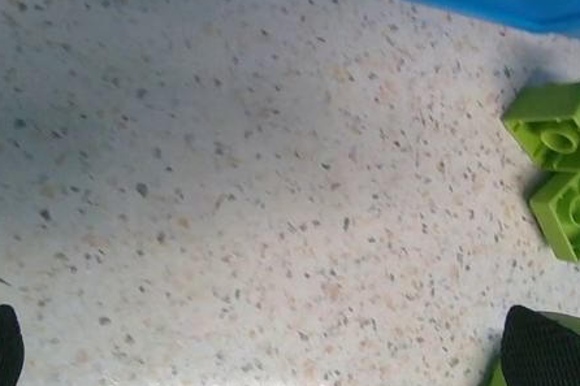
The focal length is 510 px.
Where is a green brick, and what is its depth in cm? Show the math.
Location: (568, 125)
Edge pixels: (562, 83), (574, 172)
Size in pixels = √((574 − 562)² + (172 − 83)²) = 90 px
Real size ≈ 3.6 cm
Depth = focal length × real size ÷ size in pixels = 510 × 3.6 ÷ 90 = 20.4 cm
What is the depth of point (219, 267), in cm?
16.2
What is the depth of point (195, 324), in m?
0.16
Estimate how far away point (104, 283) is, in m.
0.15
